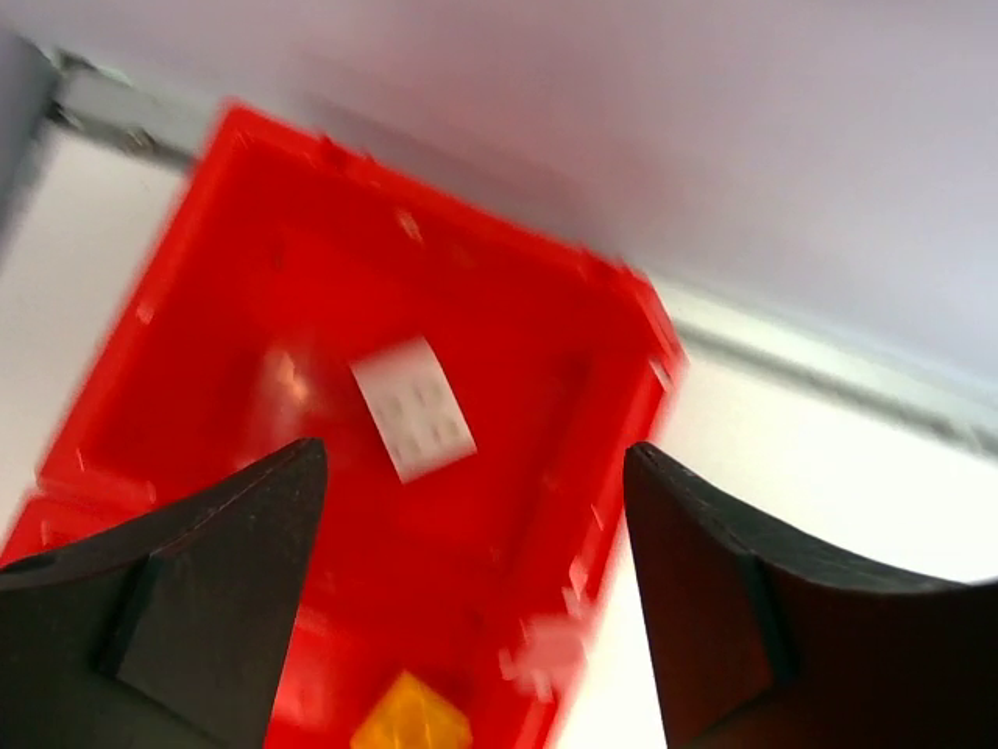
Hey, is the yellow-orange brick at (409, 720) within 0.2 m of your fingertips right now?
yes
Is the pale rectangular brick at (412, 409) to the gripper's left or to its right?
left
remaining gripper advance to the pale rectangular brick at (412, 409), in meters? Leave out the unit.
0.059
